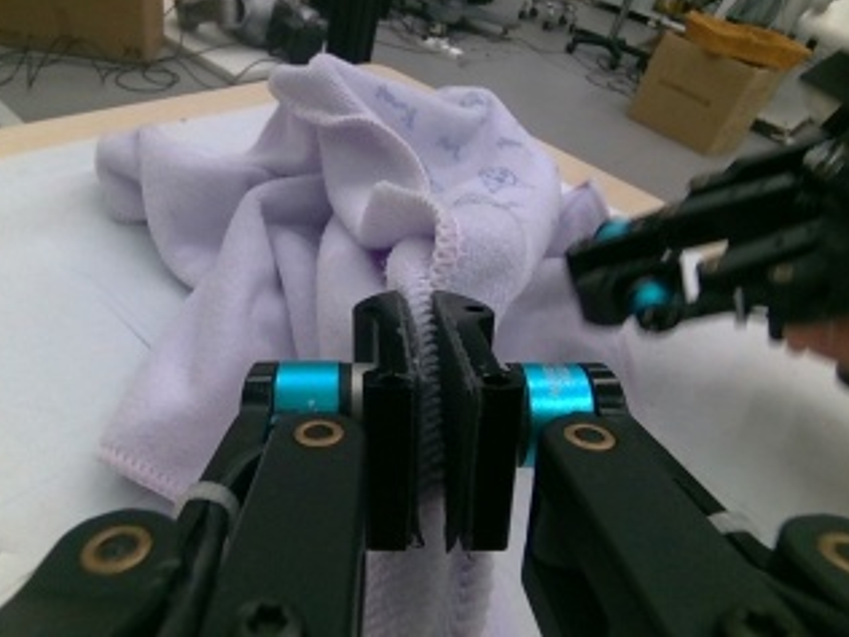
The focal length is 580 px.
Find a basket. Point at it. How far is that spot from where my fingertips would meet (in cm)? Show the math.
Where the fingertips would meet: pixel (413, 346), depth ≈ 11.2 cm
Basket: pixel (753, 44), depth ≈ 221.9 cm
Ahead = object depth - fingertip depth = 221.9 - 11.2 = 210.7 cm
Right of the fingertips ≈ 151.2 cm
Down from the fingertips ≈ -103.7 cm
Distance = √(ahead² + right² + down²) = √(210.7² + 151.2² + (-103.7)²) = 279.3 cm
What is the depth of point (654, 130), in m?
2.527
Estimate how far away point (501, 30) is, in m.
3.328
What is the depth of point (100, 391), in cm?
21.5
